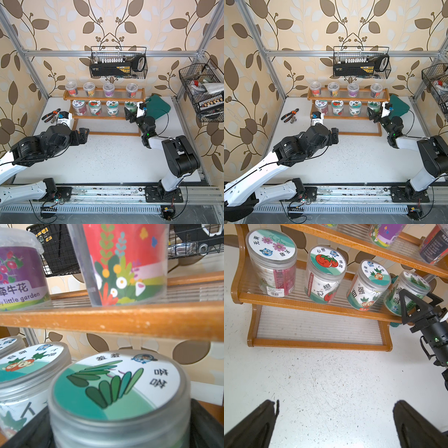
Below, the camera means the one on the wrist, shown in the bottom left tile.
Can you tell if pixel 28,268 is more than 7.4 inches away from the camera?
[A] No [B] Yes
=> [A]
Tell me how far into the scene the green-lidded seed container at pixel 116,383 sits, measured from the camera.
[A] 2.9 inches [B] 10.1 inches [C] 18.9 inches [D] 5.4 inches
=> [A]
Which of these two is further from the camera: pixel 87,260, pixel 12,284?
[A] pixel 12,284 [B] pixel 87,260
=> [A]
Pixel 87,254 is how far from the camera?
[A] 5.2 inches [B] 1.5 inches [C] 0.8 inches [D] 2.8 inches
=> [D]
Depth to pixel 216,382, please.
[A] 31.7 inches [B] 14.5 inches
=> [B]
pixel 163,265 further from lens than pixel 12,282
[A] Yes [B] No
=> [B]
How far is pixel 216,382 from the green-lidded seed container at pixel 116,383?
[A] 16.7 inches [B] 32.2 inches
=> [A]
